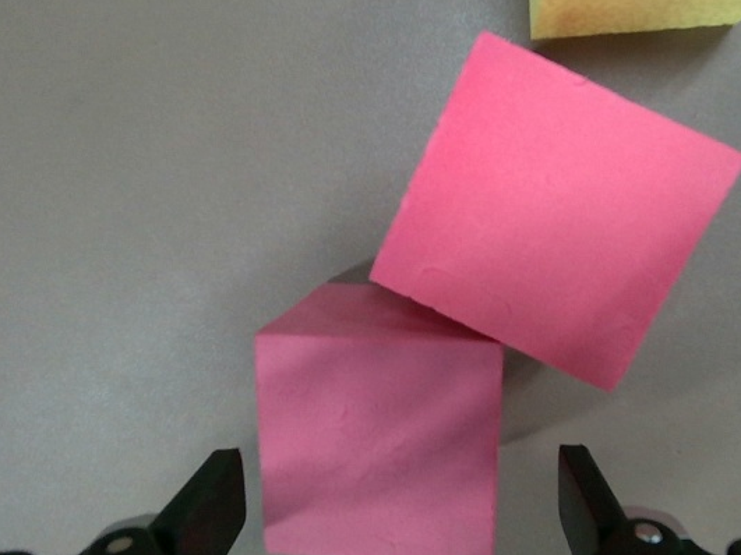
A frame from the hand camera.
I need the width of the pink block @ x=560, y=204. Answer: roughly 5.9 cm
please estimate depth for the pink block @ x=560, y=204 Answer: roughly 11.3 cm
